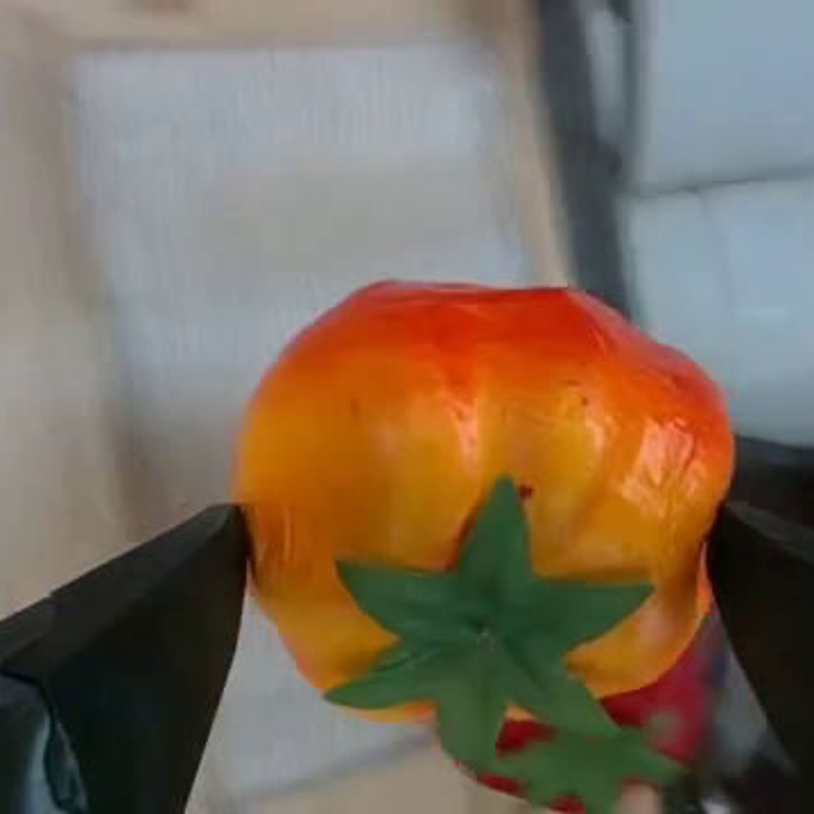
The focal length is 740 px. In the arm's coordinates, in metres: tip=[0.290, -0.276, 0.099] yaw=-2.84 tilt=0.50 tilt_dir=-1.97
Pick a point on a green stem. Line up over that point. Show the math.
Green stem: at (485, 532)
Going straight down, the gripper lands at: (479, 541)
Offset right in the picture ≈ -0.007 m
Offset up in the picture ≈ 0.003 m
Picture right, in the arm's axes = (cos(yaw), sin(yaw)) = (cos(-2.84), sin(-2.84)) = (-0.955, -0.297)
Picture up, in the arm's axes = (-sin(yaw), cos(yaw)) = (0.297, -0.955)
Move = offset right × picture right + offset up × picture up = -0.007 × (-0.955, -0.297) + 0.003 × (0.297, -0.955) = (0.008, -0.001) m
Goal = tip + move = (0.290, -0.276) + (0.008, -0.001) = (0.298, -0.277) m
Distance to move = √(0.008² + (-0.001)²) = 0.008 m
Lined up before moving (within 0.02 m)? 0.008 < 0.02, so yes
